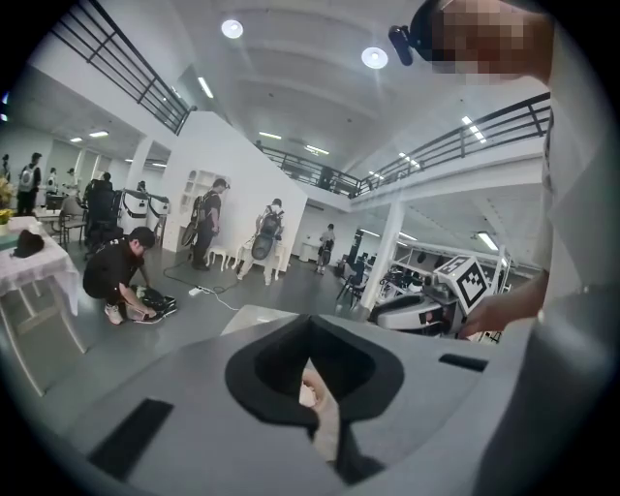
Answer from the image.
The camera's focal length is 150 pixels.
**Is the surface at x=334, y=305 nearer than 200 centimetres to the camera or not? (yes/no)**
No.

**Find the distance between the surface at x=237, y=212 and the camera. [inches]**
122.1 inches.

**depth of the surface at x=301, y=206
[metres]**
3.476 metres.

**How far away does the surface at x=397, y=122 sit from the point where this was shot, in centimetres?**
357.1 centimetres.

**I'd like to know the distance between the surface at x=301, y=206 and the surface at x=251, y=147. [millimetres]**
1900 millimetres.

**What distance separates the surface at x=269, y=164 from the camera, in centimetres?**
313.7 centimetres.

